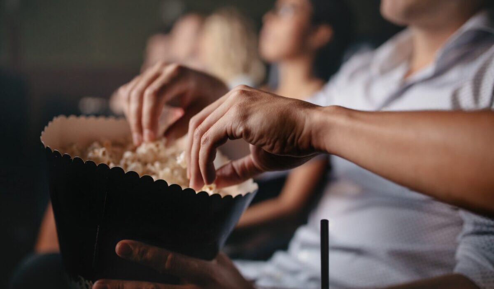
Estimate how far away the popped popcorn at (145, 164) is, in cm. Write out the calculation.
Edge pixels: (68, 148), (227, 193)
Physical size ≈ 25.4 cm
Size in pixels = √((227 − 68)² + (193 − 148)²) = 165 px
Focal length ≈ 390 px
Depth = focal length × physical size ÷ size in pixels = 390 × 25.4 ÷ 165 = 60.0 cm
